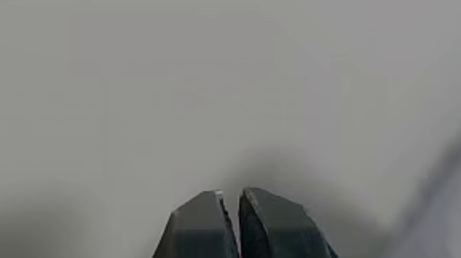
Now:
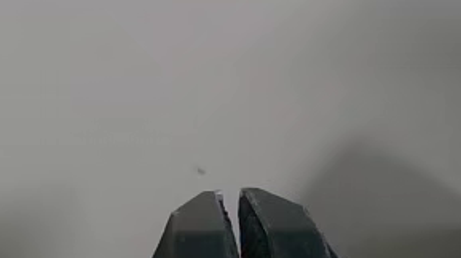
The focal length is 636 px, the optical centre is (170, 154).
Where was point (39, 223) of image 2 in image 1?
out of view
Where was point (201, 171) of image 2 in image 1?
out of view
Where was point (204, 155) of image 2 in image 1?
out of view
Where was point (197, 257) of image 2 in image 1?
on the gripper
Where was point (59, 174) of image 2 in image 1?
out of view
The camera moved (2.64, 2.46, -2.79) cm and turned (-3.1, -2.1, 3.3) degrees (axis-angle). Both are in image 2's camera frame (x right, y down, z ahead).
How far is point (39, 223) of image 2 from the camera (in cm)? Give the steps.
In image 1: out of view, so can't triangulate
Depth: about 14.1 cm
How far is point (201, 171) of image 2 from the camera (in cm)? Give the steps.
In image 1: out of view, so can't triangulate
Depth: about 15.5 cm
